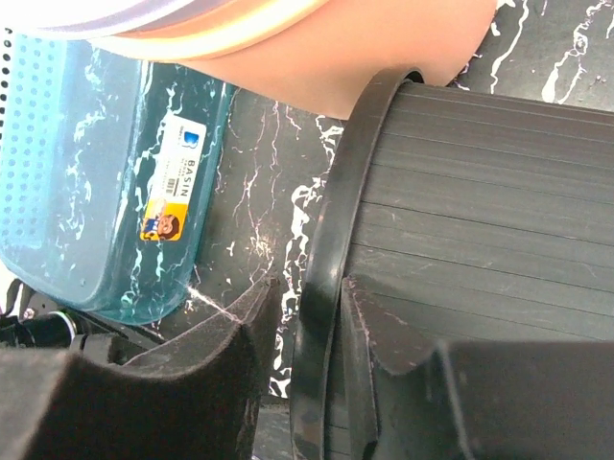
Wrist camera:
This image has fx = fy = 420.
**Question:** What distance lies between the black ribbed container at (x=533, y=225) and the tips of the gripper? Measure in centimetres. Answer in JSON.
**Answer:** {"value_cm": 8.3}

